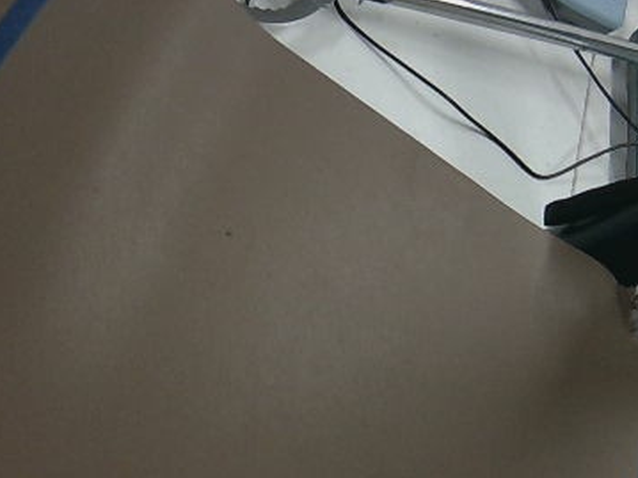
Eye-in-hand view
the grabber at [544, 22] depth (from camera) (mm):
692
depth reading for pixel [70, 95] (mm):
348
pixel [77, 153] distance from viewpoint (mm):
340
